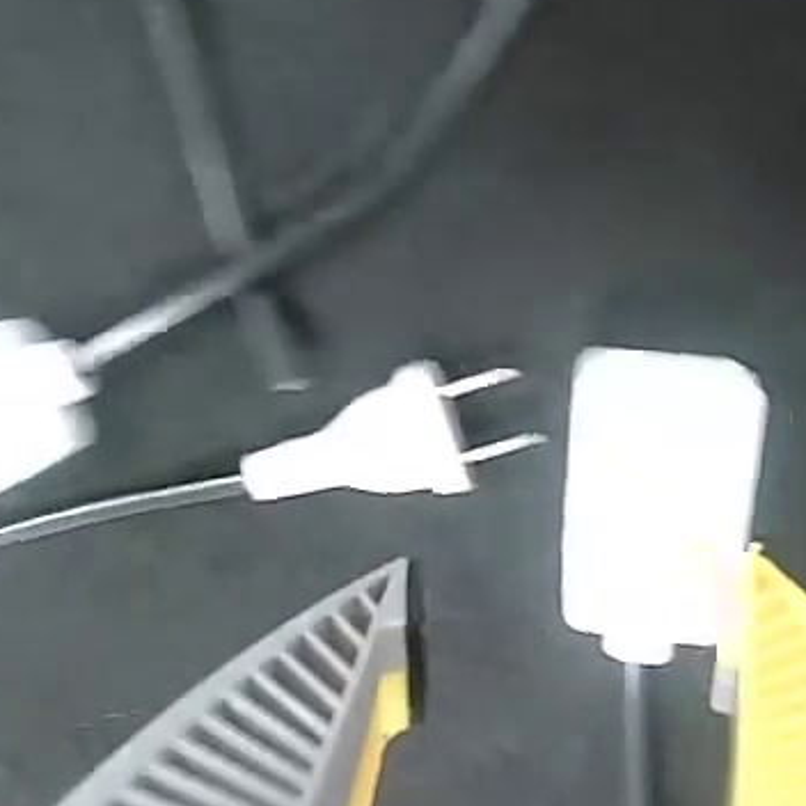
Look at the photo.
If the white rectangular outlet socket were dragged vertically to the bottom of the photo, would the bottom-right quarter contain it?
yes
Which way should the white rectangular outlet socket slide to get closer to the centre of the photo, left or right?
left
